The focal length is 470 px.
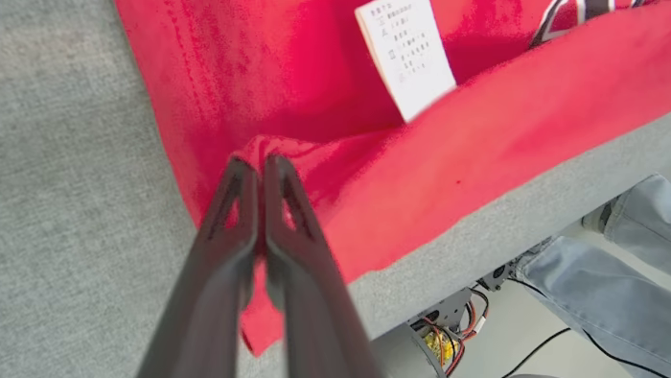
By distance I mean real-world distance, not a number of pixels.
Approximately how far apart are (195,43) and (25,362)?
0.379 ft

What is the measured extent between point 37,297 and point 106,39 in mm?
81

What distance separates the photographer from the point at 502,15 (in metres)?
0.17

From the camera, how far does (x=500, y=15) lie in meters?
0.17

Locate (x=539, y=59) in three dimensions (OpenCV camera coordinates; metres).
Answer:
(0.074, -0.048, 0.183)

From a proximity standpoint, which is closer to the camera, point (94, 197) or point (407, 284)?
point (94, 197)

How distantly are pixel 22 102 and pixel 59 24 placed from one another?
2.1cm

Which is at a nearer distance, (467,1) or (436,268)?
(467,1)

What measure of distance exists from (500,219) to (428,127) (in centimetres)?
13.1

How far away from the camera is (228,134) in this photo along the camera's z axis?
0.14 meters

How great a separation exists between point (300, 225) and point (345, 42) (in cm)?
7.7

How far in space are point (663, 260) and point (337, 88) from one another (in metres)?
1.02

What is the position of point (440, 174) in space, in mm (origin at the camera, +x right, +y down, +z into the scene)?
(38, -6, 184)

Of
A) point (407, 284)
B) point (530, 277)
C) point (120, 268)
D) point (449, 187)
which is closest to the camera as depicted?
point (120, 268)

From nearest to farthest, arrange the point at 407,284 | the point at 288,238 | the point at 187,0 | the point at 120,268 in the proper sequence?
the point at 288,238 < the point at 187,0 < the point at 120,268 < the point at 407,284

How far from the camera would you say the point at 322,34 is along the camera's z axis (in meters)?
0.14

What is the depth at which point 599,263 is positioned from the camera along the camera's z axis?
0.93m

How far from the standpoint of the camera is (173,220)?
14.3 cm

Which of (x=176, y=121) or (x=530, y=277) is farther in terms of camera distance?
(x=530, y=277)

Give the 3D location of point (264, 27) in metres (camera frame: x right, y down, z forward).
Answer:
(-0.020, -0.046, 0.127)

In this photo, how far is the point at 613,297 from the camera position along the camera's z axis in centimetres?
89.4

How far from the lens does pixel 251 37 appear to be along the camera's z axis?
0.13 meters

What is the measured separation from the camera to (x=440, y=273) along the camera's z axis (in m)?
0.27
